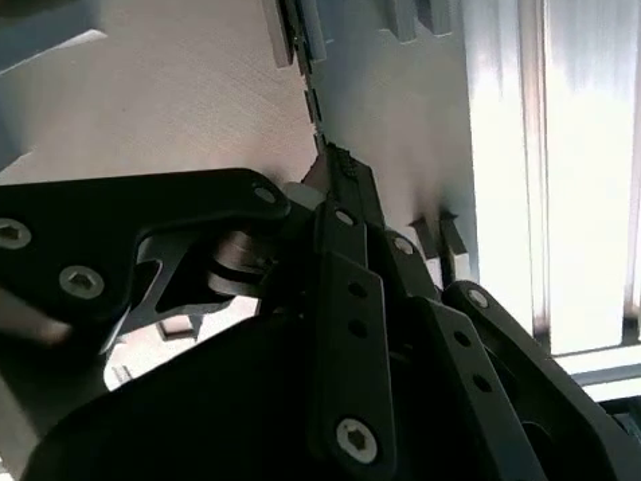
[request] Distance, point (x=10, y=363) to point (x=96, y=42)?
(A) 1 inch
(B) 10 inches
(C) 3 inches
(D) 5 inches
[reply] (D)
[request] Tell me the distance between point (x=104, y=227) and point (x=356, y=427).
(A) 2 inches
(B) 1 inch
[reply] (A)
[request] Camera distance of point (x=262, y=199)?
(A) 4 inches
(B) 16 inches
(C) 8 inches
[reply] (A)
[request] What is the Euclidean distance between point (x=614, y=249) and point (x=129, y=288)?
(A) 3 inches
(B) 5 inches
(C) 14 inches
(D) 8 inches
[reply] (D)
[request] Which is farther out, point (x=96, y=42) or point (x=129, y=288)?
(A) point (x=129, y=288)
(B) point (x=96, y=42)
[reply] (B)
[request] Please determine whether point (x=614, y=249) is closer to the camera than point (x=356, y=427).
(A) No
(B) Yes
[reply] (A)
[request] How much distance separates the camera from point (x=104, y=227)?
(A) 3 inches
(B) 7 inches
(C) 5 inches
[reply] (A)
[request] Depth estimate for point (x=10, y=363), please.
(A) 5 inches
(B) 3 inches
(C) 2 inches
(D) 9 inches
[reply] (B)
